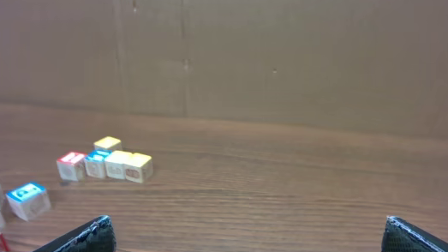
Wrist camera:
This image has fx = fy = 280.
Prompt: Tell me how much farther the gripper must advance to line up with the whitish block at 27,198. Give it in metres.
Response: around 0.190 meters

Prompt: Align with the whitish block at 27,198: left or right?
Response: left

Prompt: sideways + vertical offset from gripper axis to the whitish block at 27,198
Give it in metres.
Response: left 0.262 meters, down 0.139 meters

